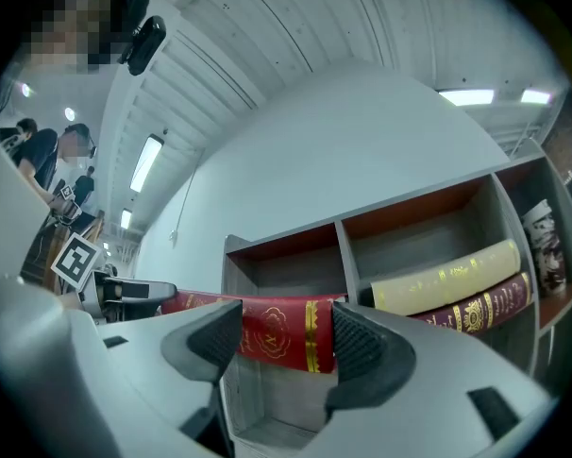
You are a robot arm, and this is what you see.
Depth of the spot at [361, 341] from the viewer? Round it.
6 centimeters or so.
Ranking the spot at [417, 235] and the spot at [296, 254] by distance from the camera, which comes out farther?
The spot at [296, 254], it's more distant.
Does the spot at [210, 324] appear closer to the camera than the spot at [390, 244] in this picture? Write 1 for yes and 0 for no.
1
The spot at [252, 117] is how far from the camera? Round it.
Close to 107 centimeters.
Is the spot at [269, 204] in excess of 30 centimeters from the lens? Write 1 for yes and 0 for no.
1
In three-dimensional space, how far apart are the spot at [269, 204] and the spot at [296, 254]? Round it.
About 25 centimeters, straight-line.
The spot at [210, 324] is how far from the spot at [417, 235]? Round it.
I'd say 39 centimeters.
